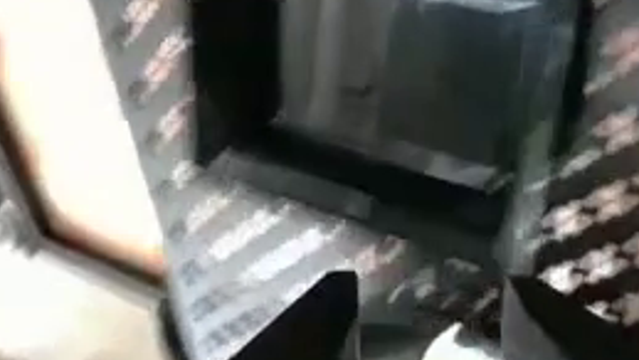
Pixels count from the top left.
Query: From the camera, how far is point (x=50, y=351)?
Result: Approximately 332.6 cm
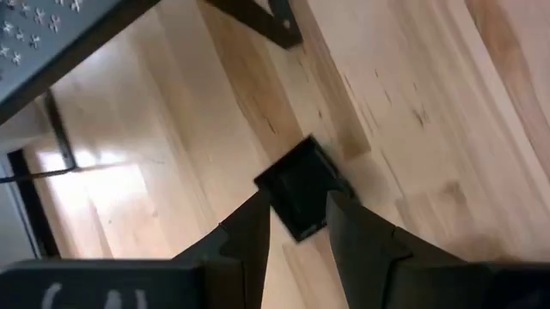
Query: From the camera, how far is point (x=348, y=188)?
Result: Approximately 21.5 cm
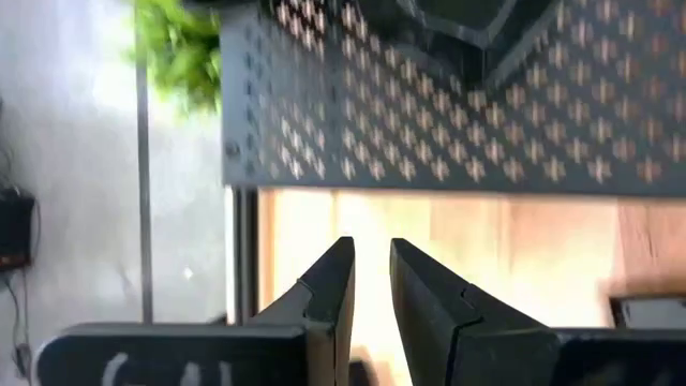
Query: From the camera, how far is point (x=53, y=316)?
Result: Approximately 214.6 cm
